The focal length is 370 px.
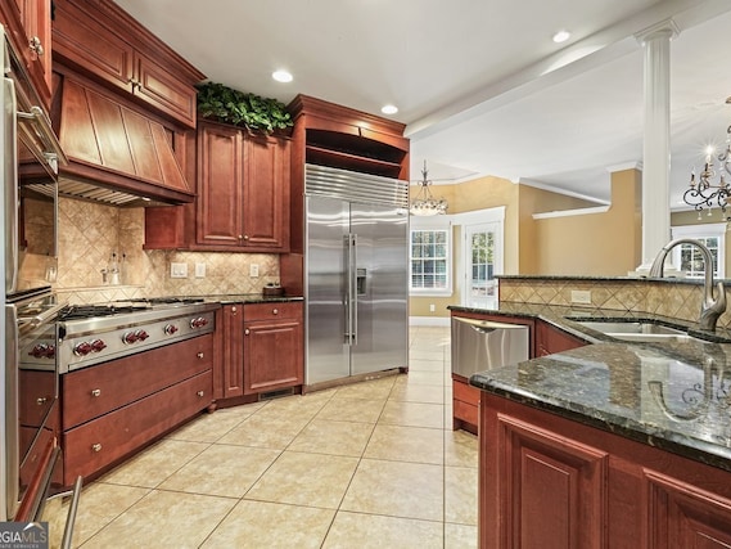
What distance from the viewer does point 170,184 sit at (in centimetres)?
265

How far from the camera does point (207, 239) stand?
122 inches

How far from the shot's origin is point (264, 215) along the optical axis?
3.36m

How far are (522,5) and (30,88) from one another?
2397mm

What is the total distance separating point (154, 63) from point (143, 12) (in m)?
0.39

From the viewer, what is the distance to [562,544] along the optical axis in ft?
2.47

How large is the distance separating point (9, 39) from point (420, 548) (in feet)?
6.82

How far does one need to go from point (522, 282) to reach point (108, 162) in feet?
9.35

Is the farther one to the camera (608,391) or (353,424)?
(353,424)

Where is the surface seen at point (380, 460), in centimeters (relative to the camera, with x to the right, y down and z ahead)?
(9, 110, 216)

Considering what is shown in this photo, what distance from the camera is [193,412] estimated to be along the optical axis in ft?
8.74

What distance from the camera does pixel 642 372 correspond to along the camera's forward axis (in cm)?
92

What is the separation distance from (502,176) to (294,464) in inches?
223

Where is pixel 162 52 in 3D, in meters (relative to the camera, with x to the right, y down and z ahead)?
(-1.41, -1.54, 2.60)

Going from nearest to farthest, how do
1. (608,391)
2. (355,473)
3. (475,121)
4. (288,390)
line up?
(608,391), (355,473), (288,390), (475,121)

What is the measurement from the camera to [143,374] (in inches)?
88.4

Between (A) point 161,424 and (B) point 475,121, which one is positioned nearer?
(A) point 161,424

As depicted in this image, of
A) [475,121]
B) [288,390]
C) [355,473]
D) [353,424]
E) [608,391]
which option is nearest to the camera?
[608,391]

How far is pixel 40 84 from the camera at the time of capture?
4.64 ft

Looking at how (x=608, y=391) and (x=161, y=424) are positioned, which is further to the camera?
(x=161, y=424)

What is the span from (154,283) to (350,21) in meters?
2.45

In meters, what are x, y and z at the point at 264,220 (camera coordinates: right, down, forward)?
(-0.91, -0.49, 3.36)

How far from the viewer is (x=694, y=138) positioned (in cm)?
428
